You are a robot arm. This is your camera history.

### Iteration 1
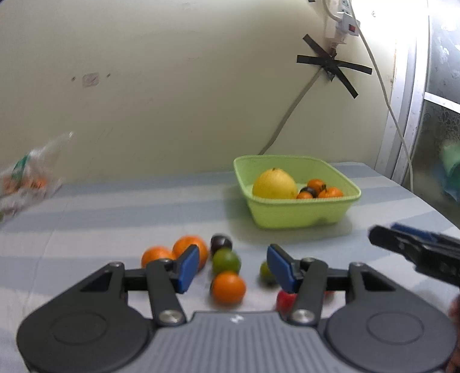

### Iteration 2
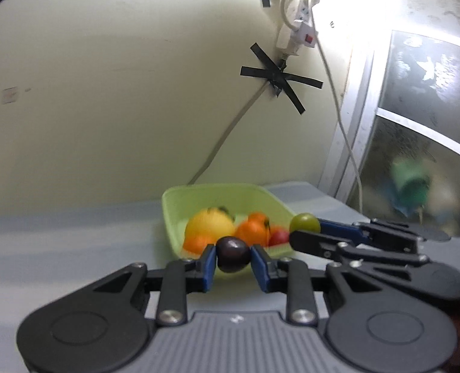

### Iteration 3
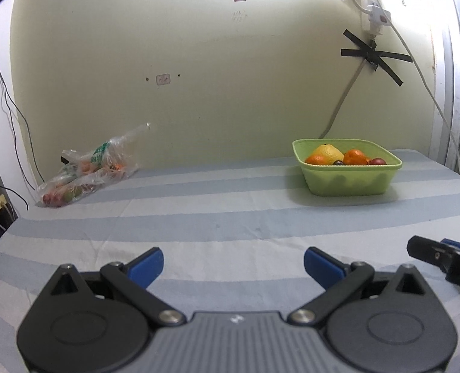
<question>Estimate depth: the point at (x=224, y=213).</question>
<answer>30.9 cm</answer>
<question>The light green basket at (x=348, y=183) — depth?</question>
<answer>28.9 cm</answer>
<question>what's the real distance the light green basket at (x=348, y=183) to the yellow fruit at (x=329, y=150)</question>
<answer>6.2 cm</answer>
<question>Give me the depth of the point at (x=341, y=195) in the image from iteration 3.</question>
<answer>30.5 cm</answer>
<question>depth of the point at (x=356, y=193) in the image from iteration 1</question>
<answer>28.9 cm</answer>
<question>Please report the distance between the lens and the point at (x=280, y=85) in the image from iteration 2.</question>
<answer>42.3 cm</answer>
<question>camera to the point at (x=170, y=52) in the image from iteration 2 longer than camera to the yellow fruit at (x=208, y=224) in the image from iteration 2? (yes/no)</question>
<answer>Yes</answer>
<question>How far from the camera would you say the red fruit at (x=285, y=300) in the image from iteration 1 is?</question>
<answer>17.4 cm</answer>
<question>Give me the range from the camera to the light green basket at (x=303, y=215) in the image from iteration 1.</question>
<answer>27.4 cm</answer>
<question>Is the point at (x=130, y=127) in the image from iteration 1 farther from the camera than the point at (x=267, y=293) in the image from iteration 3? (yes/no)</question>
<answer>Yes</answer>
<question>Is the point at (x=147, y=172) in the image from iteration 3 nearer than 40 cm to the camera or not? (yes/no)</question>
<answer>No</answer>
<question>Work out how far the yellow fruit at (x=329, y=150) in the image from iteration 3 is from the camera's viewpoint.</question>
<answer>32.2 cm</answer>
